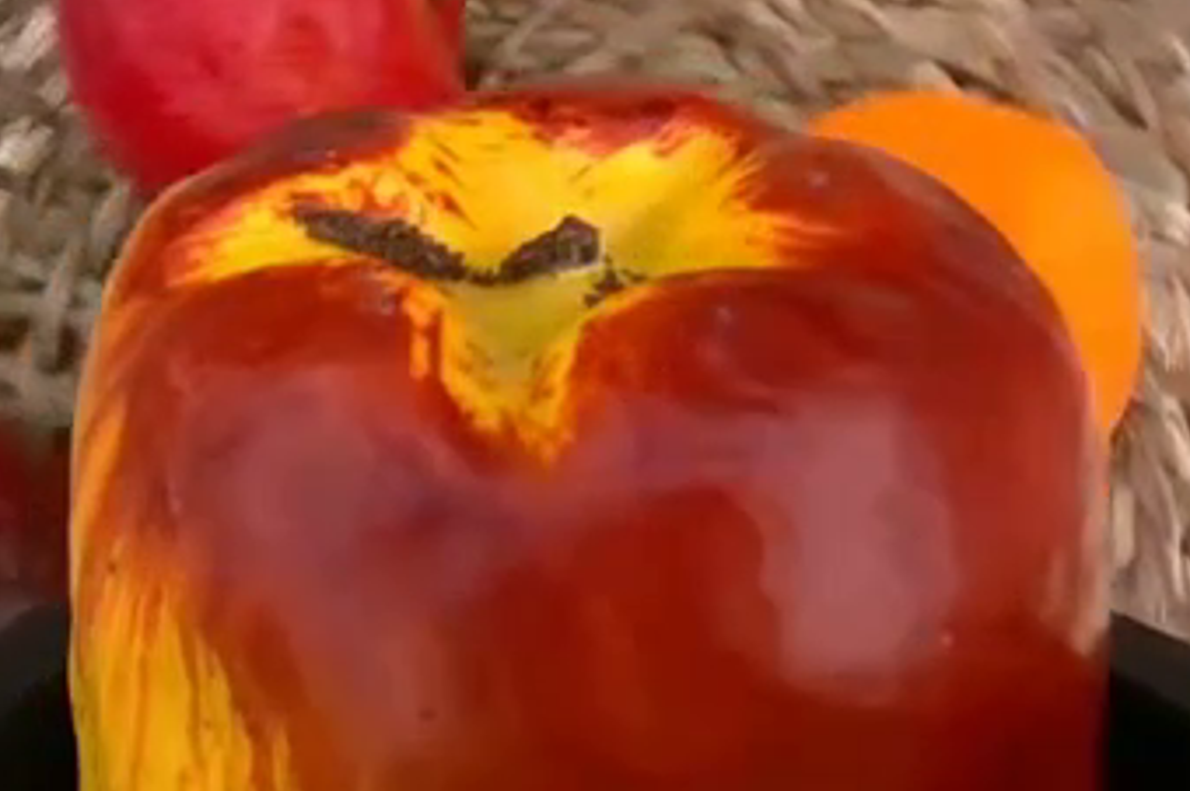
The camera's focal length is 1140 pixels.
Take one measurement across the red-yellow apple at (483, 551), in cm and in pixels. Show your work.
Actual size: about 6.7 cm
Edge pixels: (71, 551), (1100, 551)
Apparent size = 1100 - 71 = 1029 px
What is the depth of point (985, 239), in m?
0.079
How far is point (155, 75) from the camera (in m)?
0.195
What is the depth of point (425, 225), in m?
0.079
